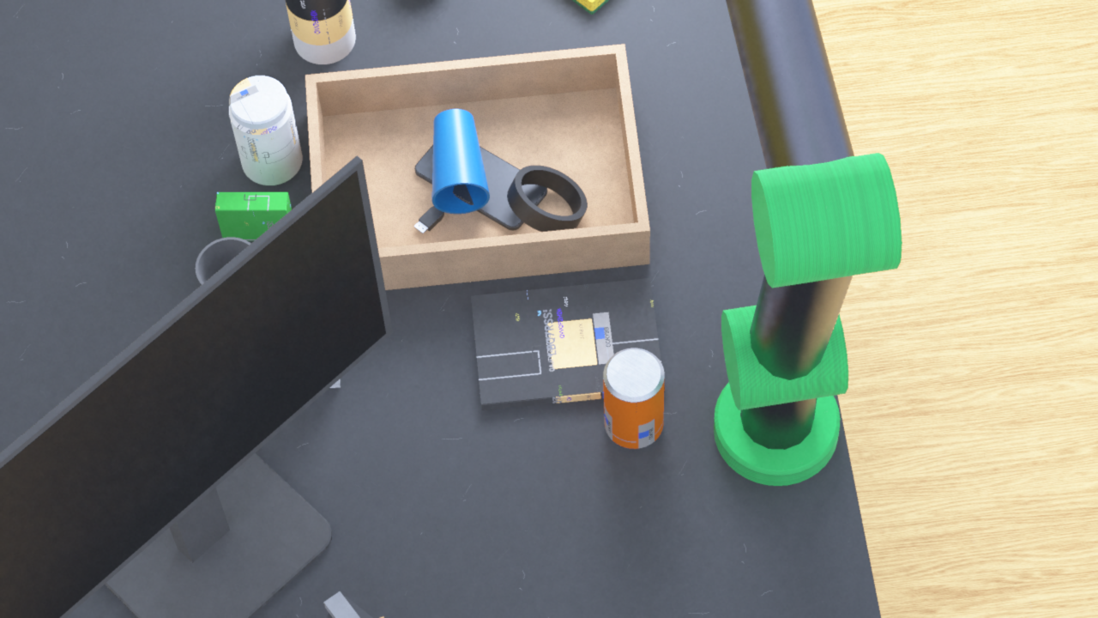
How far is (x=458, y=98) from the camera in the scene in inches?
119.08

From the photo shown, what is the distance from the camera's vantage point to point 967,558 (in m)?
3.432

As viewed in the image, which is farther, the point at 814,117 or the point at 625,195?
the point at 625,195

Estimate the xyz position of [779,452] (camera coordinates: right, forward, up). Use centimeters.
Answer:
(25.3, 275.6, -15.8)

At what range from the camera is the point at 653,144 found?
3000 millimetres

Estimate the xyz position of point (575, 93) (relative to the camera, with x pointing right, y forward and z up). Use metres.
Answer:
(0.032, 3.036, 0.261)

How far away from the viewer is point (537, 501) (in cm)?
277.4

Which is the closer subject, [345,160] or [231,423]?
[231,423]

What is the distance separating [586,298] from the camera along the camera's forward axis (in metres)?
2.883

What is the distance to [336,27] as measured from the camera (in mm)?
3017

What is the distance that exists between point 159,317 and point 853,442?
108.9cm

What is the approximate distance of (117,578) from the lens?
2733 mm

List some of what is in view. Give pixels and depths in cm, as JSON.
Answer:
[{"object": "can", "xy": [634, 398], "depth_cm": 269.7}]

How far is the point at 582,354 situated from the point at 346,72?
17.70 inches

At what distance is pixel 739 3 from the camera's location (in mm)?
2391

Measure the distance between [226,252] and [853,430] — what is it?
3.496ft

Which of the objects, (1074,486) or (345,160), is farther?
(1074,486)

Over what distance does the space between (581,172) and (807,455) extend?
0.464 meters
